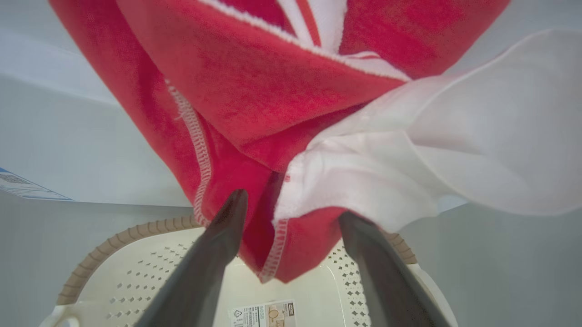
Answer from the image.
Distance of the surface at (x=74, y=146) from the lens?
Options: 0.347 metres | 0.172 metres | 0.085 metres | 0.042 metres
0.172 metres

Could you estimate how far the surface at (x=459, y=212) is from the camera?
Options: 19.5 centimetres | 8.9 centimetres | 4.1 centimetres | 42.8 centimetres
42.8 centimetres

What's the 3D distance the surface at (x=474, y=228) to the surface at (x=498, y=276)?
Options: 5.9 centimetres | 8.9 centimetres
8.9 centimetres

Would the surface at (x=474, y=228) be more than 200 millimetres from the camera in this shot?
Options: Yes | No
Yes

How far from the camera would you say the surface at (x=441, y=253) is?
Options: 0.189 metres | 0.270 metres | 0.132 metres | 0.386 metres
0.386 metres

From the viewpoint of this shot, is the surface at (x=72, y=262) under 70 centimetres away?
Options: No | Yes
Yes

